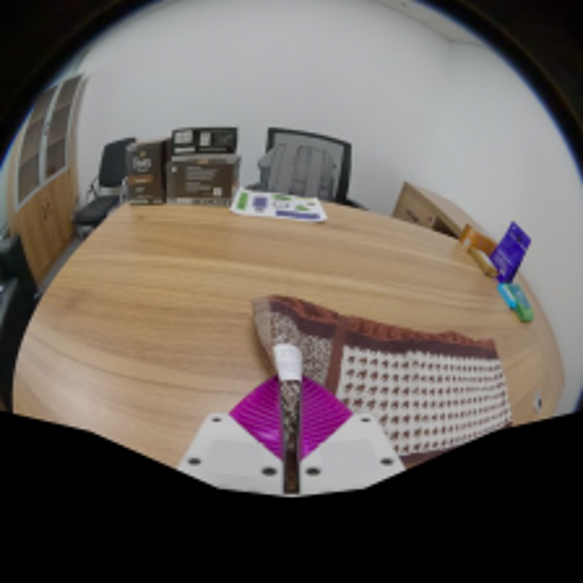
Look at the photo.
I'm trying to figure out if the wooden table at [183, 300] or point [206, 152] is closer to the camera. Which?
The wooden table at [183, 300]
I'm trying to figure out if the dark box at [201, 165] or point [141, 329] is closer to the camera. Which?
Point [141, 329]
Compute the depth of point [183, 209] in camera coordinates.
About 39.7 centimeters
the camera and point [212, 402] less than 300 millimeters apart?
Yes
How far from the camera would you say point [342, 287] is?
About 30.6 centimeters
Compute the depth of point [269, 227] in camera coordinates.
About 38.9 centimeters
